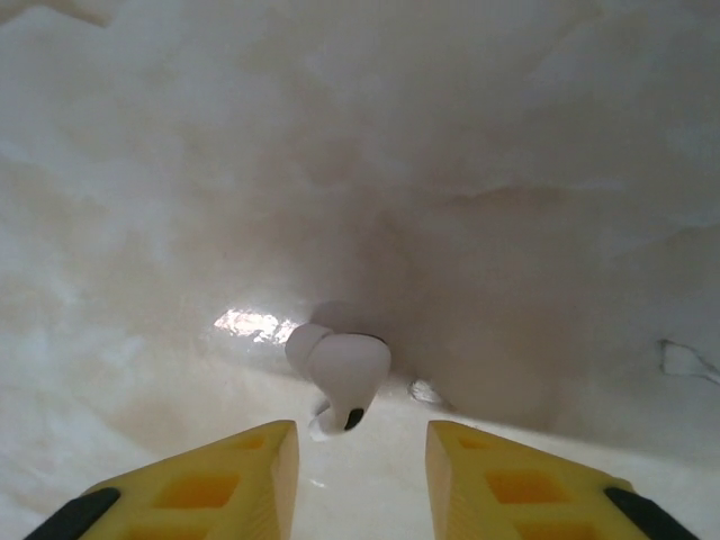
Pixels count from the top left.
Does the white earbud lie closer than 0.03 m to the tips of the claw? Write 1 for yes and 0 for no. 1
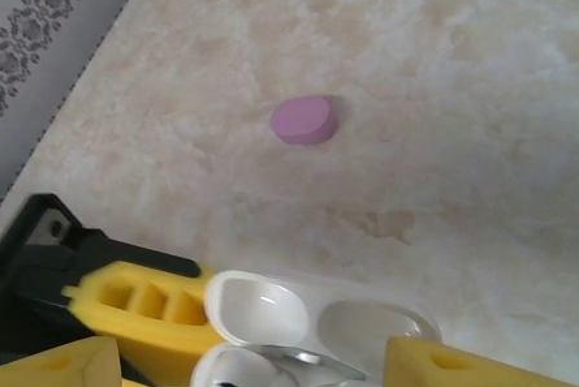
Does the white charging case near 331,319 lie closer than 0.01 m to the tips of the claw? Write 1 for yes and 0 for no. 0
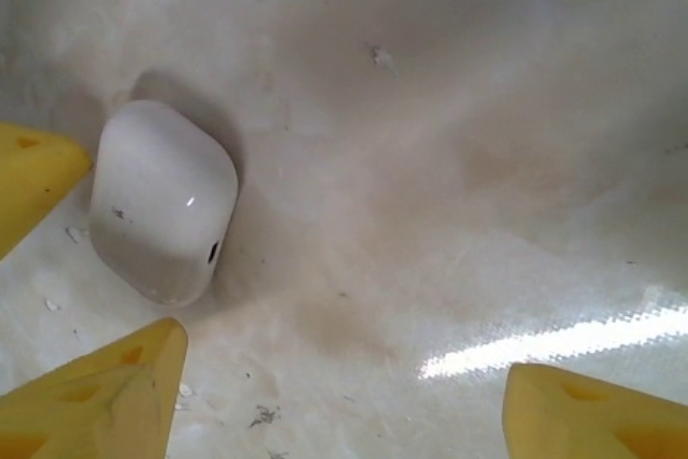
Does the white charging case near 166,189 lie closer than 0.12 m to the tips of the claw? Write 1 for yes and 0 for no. 1
